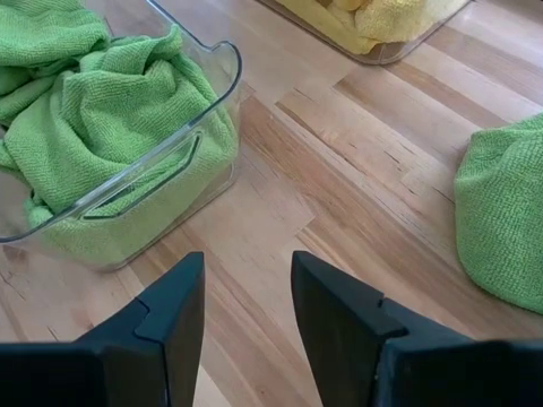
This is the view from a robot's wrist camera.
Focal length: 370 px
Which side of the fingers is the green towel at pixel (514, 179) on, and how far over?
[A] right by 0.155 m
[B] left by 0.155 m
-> A
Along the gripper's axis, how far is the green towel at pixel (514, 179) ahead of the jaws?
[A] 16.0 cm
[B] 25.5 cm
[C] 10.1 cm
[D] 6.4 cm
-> C
